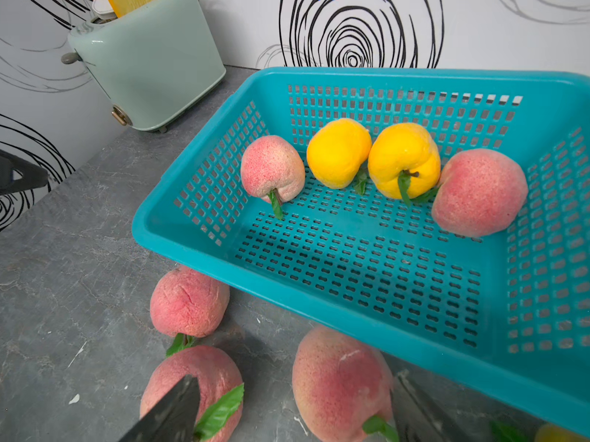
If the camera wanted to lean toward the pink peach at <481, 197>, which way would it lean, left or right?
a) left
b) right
b)
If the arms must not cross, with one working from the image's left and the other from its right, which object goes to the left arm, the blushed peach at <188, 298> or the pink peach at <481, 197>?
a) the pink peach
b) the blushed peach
b)
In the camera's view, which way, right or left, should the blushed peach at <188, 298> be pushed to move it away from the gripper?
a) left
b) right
a)
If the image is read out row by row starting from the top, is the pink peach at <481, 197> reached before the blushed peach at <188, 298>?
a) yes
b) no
a)
